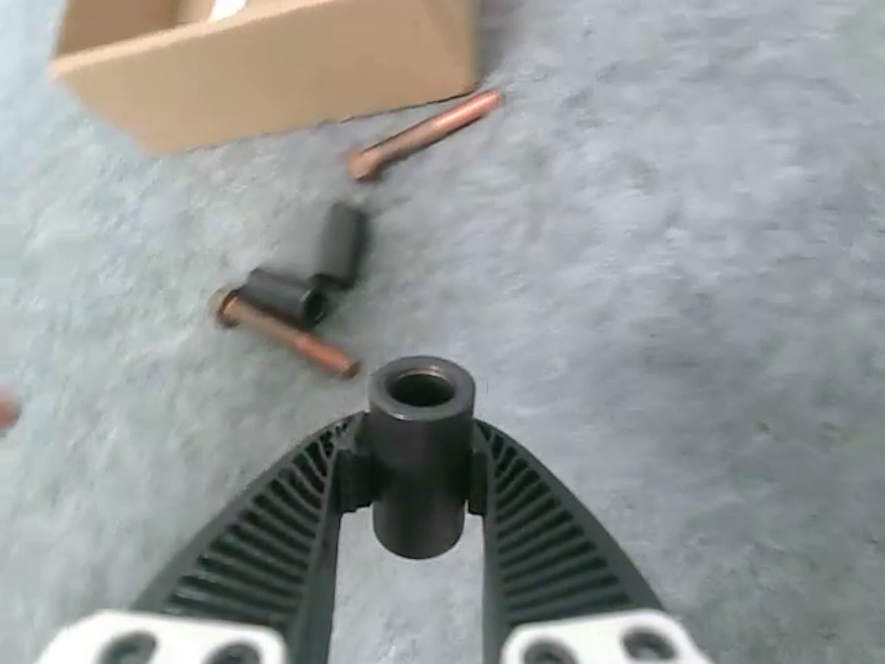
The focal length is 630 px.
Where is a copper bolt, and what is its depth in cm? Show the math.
Position in the image: (367, 162)
Edges: (347, 171), (501, 102)
Apparent span = sqrt((501 - 347)**2 + (171 - 102)**2) = 169 px
Real span ~ 7.5 cm
Distance = focal length * real span / apparent span = 630 * 7.5 / 169 = 28.0 cm
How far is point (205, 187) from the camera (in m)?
0.322
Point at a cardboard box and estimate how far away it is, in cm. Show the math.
Position in the image: (176, 76)
Edges: (57, 76), (476, 76)
Apparent span = 476 - 57 = 419 px
Real span ~ 18.9 cm
Distance = focal length * real span / apparent span = 630 * 18.9 / 419 = 28.4 cm
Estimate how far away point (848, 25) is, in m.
0.243
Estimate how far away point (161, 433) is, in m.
0.278
